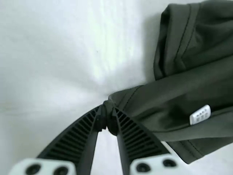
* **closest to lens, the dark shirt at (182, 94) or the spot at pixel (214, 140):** dark shirt at (182, 94)
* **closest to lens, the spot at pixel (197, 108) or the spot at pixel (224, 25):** spot at pixel (224, 25)
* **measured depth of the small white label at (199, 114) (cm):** 14
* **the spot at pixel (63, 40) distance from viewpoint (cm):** 14
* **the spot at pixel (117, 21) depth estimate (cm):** 13
